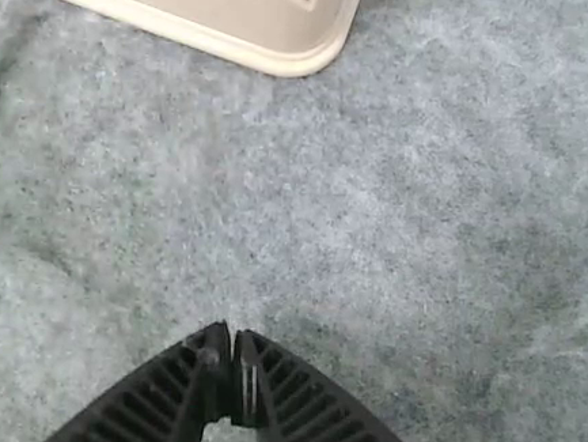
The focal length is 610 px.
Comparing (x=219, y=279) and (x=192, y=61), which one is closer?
(x=219, y=279)

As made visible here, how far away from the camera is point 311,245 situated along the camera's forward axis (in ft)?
0.552

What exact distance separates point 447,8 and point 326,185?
0.074 m

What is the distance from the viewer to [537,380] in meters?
0.161

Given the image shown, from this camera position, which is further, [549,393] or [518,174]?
[518,174]

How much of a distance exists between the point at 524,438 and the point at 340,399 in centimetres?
7.7

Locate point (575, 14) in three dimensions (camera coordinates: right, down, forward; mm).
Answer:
(91, -67, 205)

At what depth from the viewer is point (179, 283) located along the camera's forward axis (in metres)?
0.160

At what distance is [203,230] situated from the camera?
166mm

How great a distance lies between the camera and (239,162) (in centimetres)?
17.4

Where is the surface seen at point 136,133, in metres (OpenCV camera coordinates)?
(-0.045, -0.025, 0.173)

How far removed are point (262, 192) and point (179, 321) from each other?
1.68 inches

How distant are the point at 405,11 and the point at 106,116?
99mm

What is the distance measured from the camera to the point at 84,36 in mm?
182

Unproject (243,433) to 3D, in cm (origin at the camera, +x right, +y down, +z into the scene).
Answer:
(-1.2, 5.2, 14.9)

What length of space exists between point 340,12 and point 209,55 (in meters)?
0.041

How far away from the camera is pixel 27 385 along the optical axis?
0.481 feet

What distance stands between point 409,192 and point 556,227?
4.3 centimetres

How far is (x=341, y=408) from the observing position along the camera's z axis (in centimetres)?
10.1

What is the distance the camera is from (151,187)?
16.8 cm
